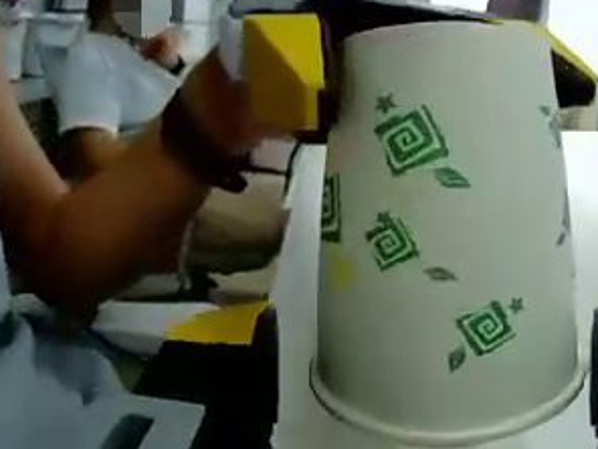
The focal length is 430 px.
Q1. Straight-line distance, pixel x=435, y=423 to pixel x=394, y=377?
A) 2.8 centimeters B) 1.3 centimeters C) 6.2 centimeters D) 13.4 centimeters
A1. B)

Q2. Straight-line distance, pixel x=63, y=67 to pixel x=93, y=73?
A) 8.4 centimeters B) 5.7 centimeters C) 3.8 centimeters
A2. A)

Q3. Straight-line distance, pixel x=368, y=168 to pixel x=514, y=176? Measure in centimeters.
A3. 2.7 centimeters

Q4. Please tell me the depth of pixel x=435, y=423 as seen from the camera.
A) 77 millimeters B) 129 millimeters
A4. A)

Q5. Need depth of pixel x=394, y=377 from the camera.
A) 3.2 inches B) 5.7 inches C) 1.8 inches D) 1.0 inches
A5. A)

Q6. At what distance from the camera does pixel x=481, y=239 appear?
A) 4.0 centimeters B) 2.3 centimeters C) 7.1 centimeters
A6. C)

